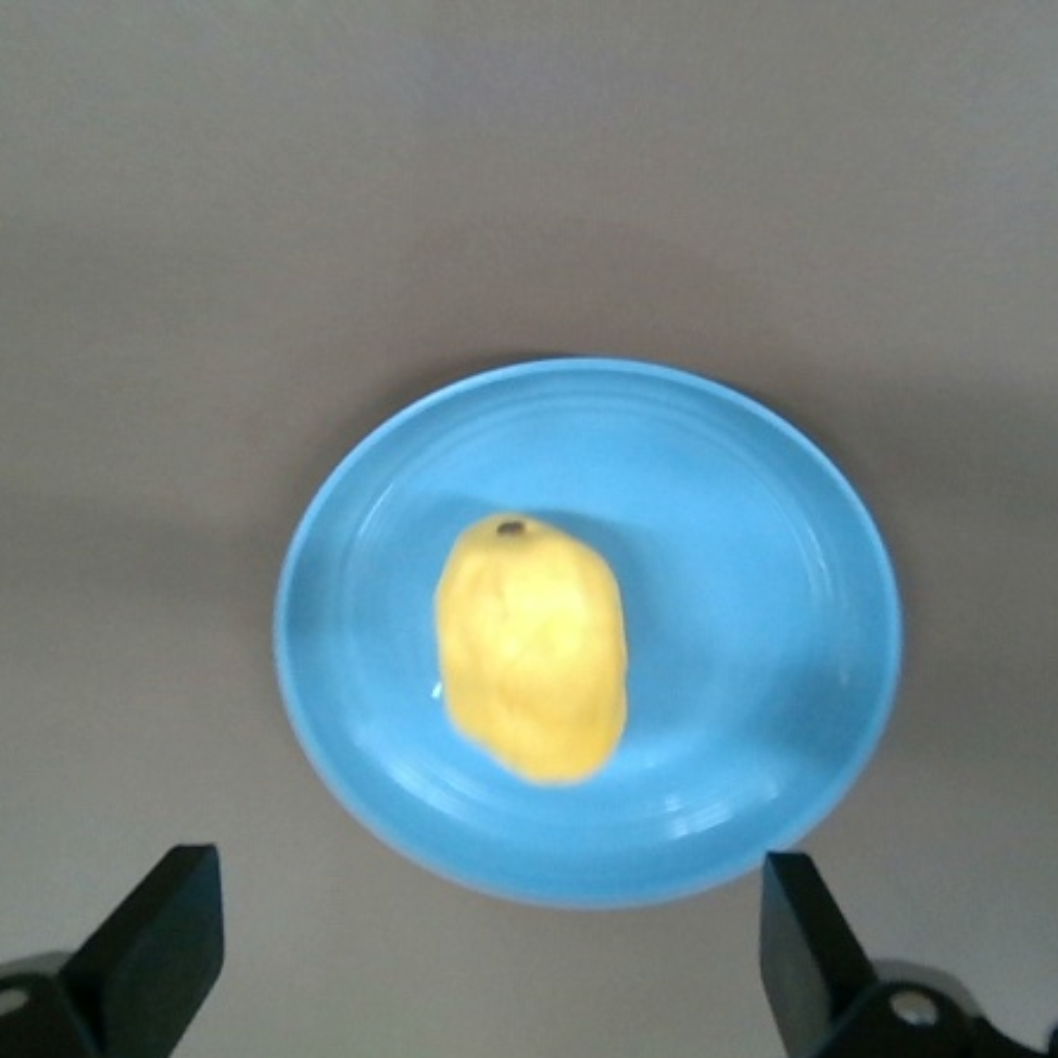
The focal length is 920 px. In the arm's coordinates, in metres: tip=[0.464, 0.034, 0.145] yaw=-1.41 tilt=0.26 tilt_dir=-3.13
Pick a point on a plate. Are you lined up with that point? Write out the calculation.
Plate: pixel (740, 545)
Going straight down, the gripper lands at: (528, 630)
Error right in the picture ≈ 0.065 m
Error up in the picture ≈ 0.005 m
Picture right, in the arm's axes = (cos(yaw), sin(yaw)) = (cos(-1.41), sin(-1.41)) = (0.160, -0.987)
Picture up, in the arm's axes = (-sin(yaw), cos(yaw)) = (0.987, 0.160)
Move = error right × picture right + error up × picture up = 0.065 × (0.160, -0.987) + 0.005 × (0.987, 0.160) = (0.015, -0.063) m
Target = tip + move = (0.464, 0.034) + (0.015, -0.063) = (0.479, -0.029) m
Distance to move = √(0.015² + (-0.063)²) = 0.065 m
Lined up (within 0.02 m)? 0.065 ≥ 0.02, so no
